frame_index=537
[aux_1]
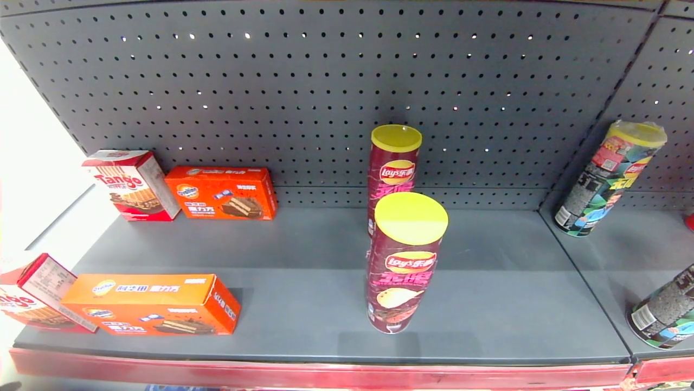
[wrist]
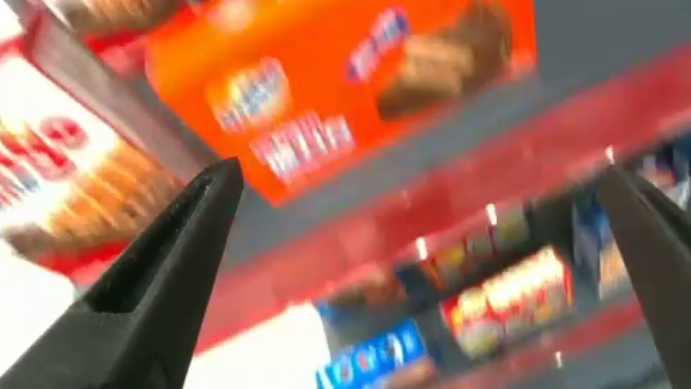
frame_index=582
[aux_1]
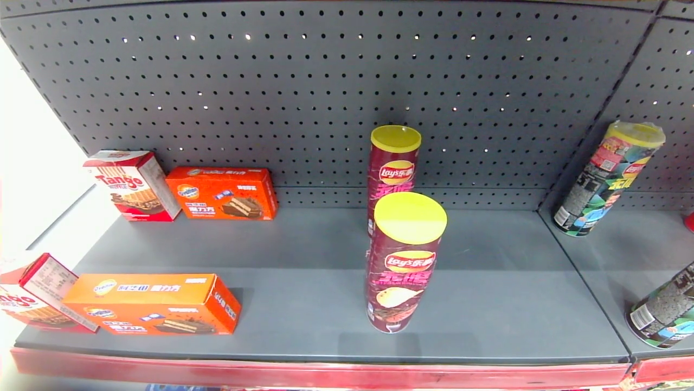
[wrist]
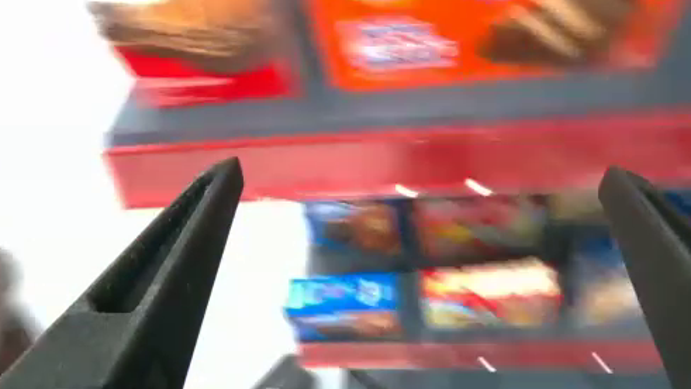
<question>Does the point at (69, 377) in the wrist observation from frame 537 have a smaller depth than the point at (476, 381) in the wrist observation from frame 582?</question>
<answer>Yes</answer>
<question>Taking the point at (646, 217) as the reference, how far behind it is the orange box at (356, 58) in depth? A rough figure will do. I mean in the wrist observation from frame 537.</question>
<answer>About 12 cm</answer>
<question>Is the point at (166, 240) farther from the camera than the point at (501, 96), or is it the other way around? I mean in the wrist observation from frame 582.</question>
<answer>The point at (501, 96)</answer>
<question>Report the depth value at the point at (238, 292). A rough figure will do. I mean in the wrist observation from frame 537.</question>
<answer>About 27 cm</answer>
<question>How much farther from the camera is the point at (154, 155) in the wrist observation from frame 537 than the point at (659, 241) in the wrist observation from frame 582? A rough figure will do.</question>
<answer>14 cm</answer>
